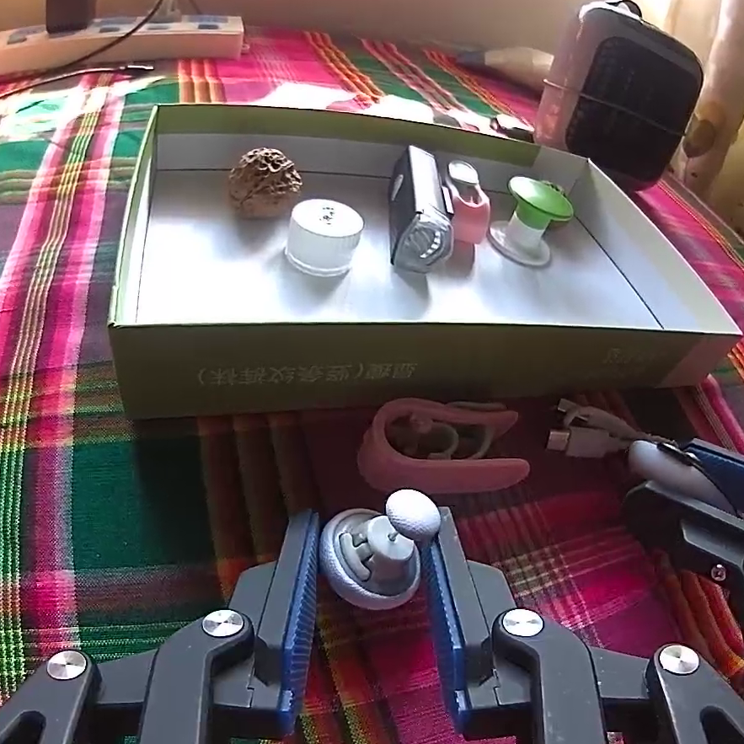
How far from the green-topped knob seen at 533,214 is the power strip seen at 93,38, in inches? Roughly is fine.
14 inches
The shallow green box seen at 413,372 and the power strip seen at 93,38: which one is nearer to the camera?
the shallow green box
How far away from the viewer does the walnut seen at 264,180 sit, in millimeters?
187 millimeters
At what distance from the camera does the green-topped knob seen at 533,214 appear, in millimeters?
218 millimeters
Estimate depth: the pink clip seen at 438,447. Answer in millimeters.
143 millimeters
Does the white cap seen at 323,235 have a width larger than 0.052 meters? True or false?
false
